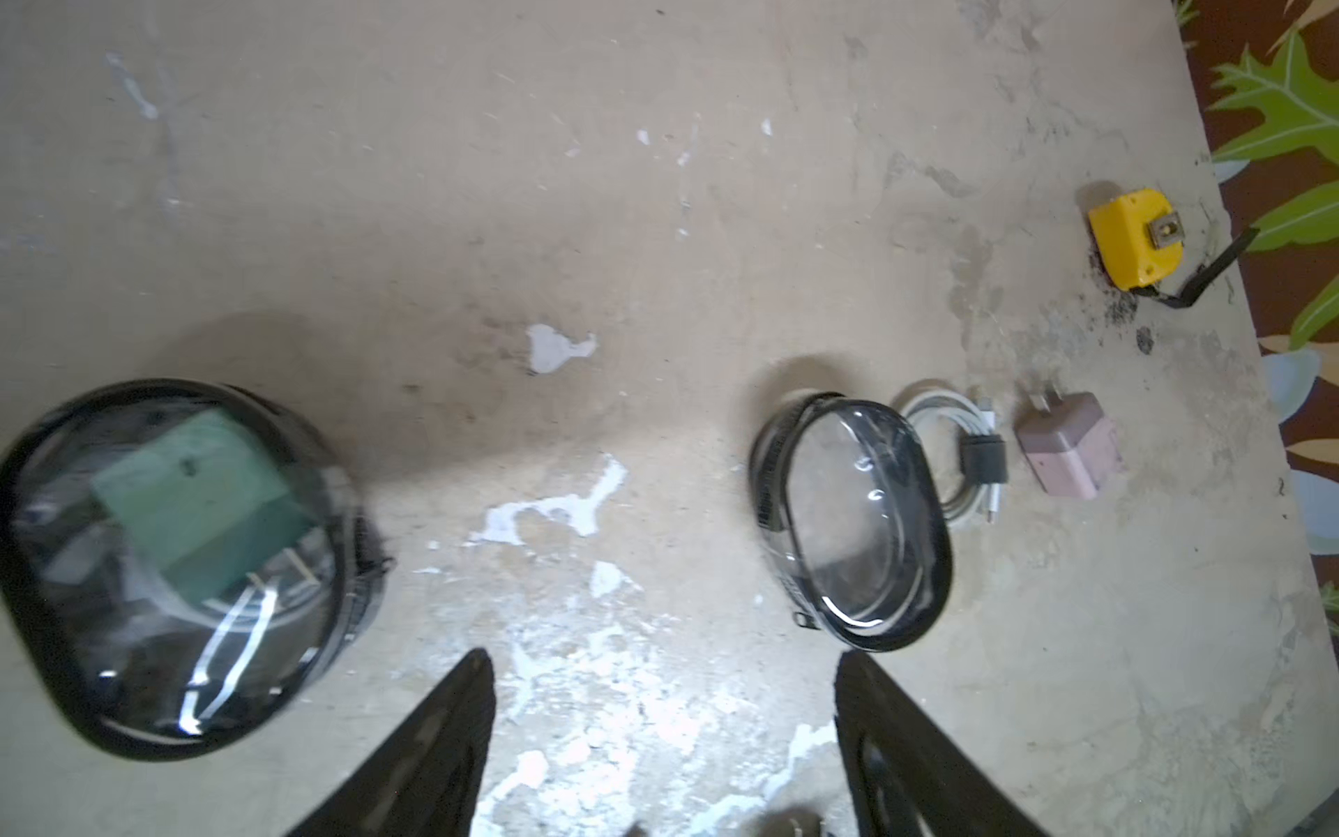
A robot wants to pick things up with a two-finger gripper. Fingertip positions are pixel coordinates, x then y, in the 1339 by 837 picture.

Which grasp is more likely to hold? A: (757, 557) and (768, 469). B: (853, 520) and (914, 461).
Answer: B

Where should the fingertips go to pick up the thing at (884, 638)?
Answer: [[725, 509], [798, 515]]

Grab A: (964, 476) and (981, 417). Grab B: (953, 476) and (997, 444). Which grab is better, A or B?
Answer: B

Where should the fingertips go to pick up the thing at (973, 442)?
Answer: [[946, 460], [999, 430]]

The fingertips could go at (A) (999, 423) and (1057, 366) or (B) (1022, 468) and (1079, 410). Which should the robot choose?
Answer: B

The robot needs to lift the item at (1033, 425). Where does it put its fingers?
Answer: [[1017, 370], [1084, 503]]

